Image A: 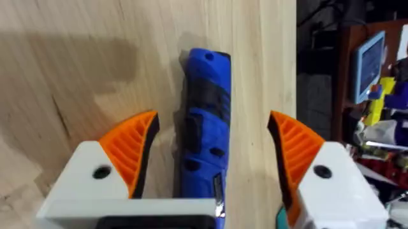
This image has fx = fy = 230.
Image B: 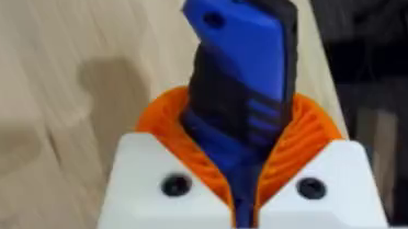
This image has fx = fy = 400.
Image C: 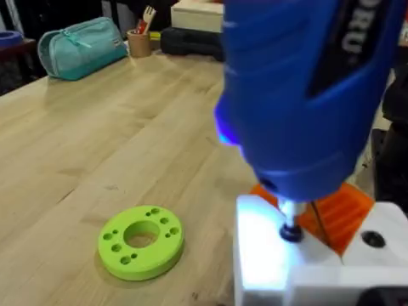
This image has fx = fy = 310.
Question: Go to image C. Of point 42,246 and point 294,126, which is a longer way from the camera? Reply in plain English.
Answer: Point 42,246 is further.

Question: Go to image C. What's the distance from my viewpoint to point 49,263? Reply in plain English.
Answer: Point 49,263 sits about 328 mm away.

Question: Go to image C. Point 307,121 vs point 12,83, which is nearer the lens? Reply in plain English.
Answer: Point 307,121 is closer.

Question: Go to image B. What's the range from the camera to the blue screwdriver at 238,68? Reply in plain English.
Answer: The depth is 164 mm.

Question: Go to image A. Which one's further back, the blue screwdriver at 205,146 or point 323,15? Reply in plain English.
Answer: My answer is point 323,15.

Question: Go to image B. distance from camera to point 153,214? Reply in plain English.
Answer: Depth: 131 mm.

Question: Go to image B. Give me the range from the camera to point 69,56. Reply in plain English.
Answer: It's roughly 293 mm from the lens.

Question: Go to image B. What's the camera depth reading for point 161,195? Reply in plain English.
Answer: 138 mm, roughly.

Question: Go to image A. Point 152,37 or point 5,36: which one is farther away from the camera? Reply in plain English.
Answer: Point 152,37, by depth.

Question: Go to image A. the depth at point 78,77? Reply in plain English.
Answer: 157 mm.

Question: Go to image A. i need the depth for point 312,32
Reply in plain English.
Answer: Around 2242 mm.

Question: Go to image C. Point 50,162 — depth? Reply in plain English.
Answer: 469 mm, roughly.

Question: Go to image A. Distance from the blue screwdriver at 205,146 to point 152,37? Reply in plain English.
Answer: The distance is about 100 mm.

